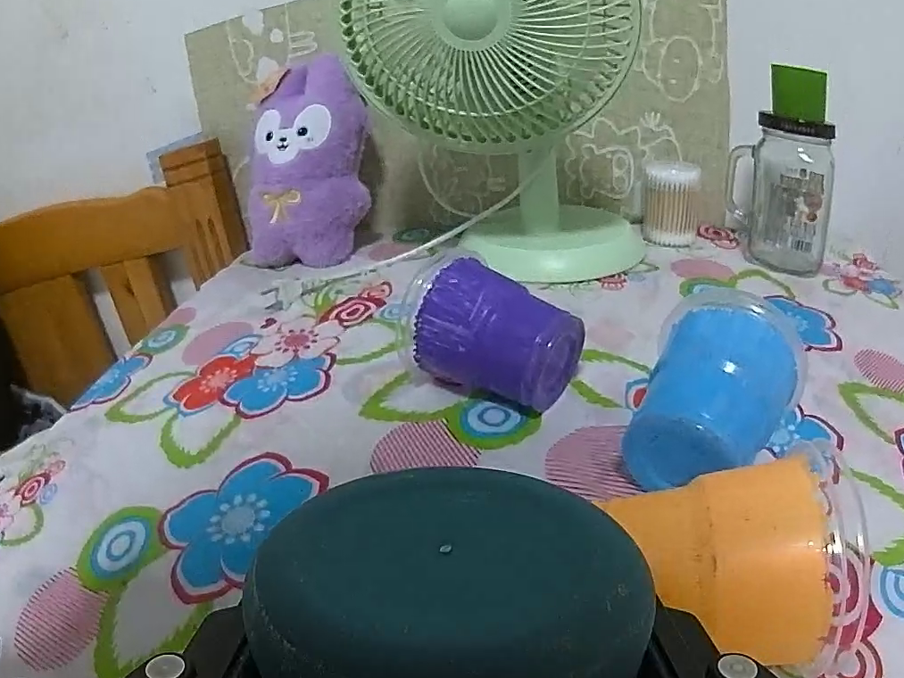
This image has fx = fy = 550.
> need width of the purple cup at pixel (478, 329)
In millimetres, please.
61 mm
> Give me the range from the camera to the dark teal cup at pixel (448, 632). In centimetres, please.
6.7 cm
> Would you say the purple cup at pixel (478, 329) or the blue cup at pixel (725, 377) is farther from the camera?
The purple cup
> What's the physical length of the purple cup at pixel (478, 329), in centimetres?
10.0 cm
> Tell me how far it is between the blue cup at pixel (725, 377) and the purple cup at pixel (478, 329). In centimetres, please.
12.3 cm
